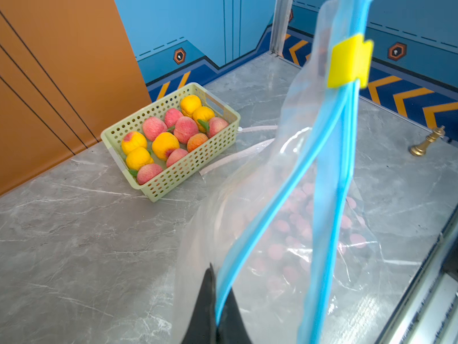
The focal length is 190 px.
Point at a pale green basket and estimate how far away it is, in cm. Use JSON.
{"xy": [191, 162], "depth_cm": 45.2}
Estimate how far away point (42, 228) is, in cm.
43.5
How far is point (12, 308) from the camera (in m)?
0.353
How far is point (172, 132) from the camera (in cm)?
54.2
